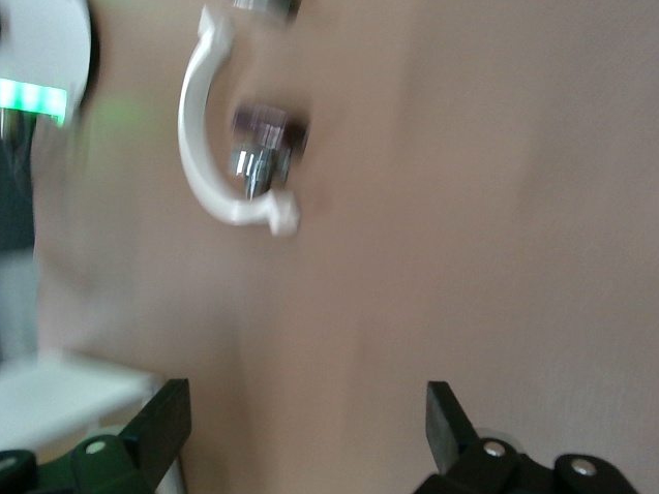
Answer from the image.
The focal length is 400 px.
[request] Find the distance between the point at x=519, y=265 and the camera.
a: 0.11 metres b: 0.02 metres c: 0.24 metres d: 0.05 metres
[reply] c: 0.24 metres
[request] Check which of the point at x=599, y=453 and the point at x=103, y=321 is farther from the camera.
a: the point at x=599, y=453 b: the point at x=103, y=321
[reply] b: the point at x=103, y=321
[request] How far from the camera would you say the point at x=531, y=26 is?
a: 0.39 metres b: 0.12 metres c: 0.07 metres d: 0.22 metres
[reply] d: 0.22 metres
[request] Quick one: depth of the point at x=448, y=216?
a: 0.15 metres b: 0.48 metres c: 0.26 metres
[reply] c: 0.26 metres
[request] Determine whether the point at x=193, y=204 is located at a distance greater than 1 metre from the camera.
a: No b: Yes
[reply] a: No
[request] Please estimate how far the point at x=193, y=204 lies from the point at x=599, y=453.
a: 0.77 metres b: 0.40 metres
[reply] b: 0.40 metres
